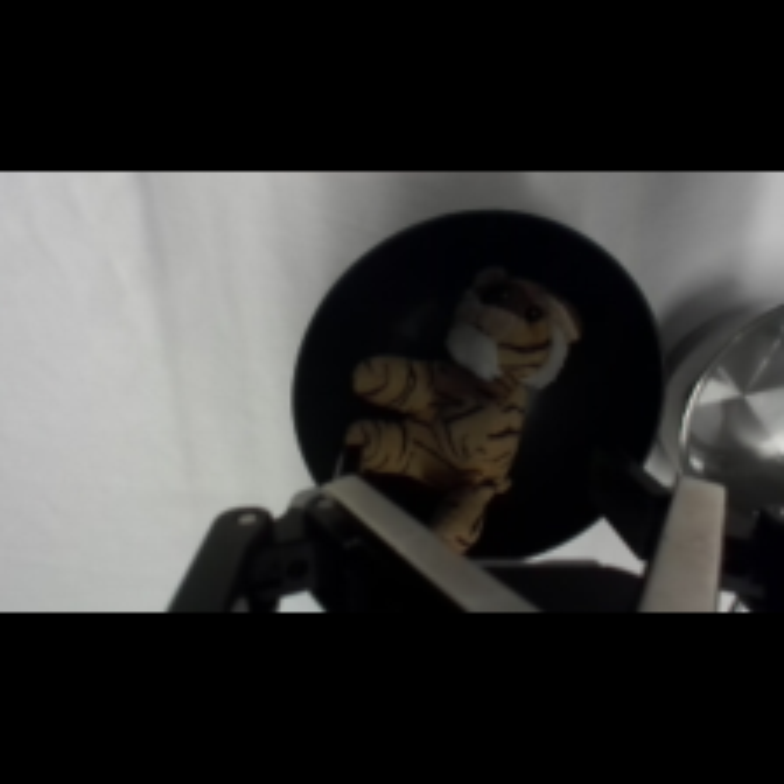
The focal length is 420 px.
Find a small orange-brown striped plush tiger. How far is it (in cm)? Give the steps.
Pixel: (460, 432)
Opposite edges: (405, 473), (526, 281)
Size in the image = √((526 - 405)² + (473 - 281)²) = 227 px
Physical size ≈ 11.2 cm
Distance from the camera = focal length × physical size / size in the image = 420 × 11.2 / 227 = 20.7 cm
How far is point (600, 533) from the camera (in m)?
0.292
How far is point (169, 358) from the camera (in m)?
0.265
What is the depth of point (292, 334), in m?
0.259
